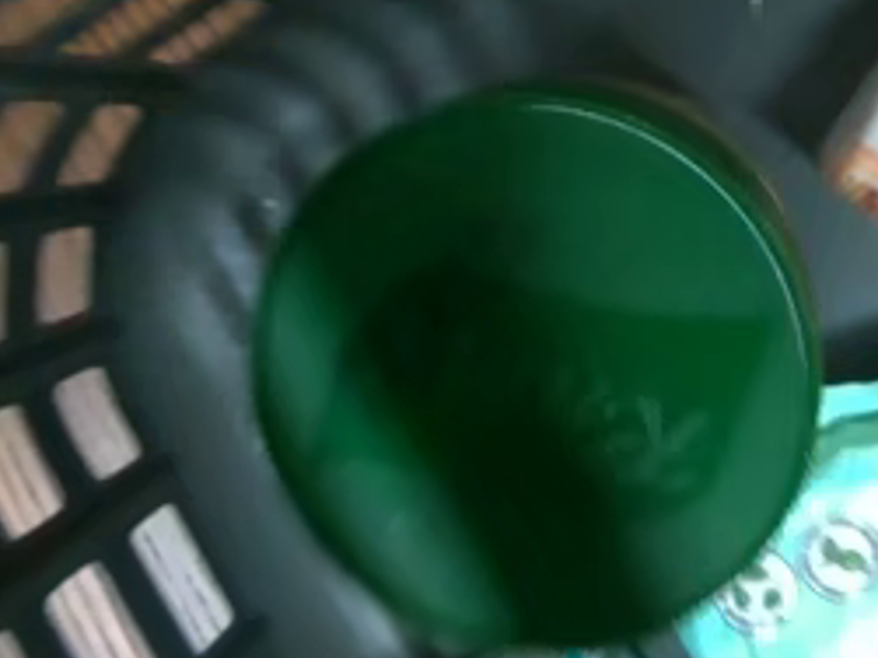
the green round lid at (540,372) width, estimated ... 0.063 metres
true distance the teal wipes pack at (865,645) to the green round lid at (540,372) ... 0.098 metres
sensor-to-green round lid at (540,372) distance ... 0.127 metres
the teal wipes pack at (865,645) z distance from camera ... 0.186 metres
